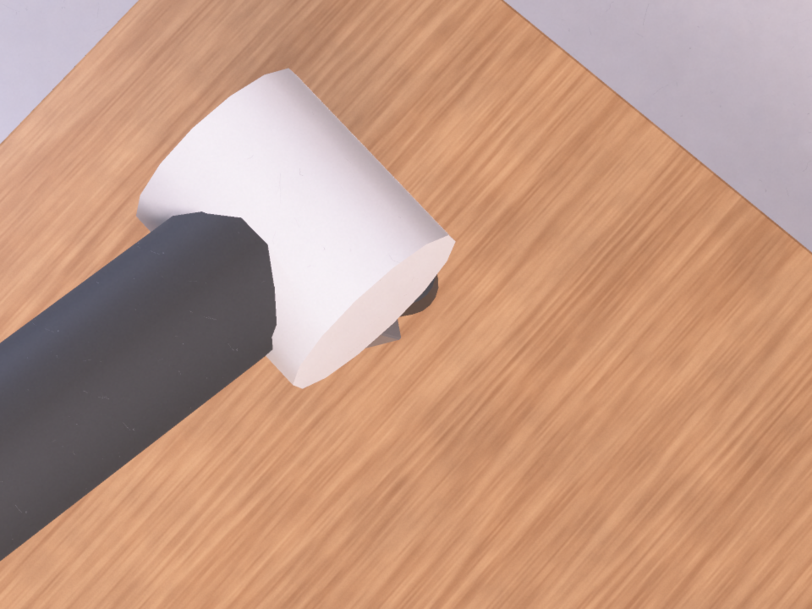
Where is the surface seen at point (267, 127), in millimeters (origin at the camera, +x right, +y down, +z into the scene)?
(-64, -83, 1369)

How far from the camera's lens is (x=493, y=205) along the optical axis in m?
1.927

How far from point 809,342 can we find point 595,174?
0.584 feet

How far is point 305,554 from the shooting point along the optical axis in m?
1.865

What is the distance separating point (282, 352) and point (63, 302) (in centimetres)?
10.5

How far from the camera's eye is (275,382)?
6.215 feet

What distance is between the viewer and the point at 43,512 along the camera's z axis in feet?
4.320

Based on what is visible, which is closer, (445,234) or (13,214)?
(445,234)

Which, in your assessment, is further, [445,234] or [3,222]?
[3,222]

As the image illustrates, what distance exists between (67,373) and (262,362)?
0.585m

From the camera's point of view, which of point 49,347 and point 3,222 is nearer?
point 49,347

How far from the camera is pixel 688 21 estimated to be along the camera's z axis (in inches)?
102.87

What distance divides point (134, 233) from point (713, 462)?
0.404 metres

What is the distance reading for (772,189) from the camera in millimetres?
2573

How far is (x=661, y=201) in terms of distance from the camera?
1.929 metres

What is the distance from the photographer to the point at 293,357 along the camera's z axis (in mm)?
1368

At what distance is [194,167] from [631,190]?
2.015 ft

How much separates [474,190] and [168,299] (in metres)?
0.615

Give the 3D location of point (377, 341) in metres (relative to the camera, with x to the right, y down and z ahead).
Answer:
(-0.016, 0.021, 1.665)

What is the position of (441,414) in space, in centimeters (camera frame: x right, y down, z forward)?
(2.3, 7.0, 189.0)

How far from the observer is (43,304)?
1.906 metres
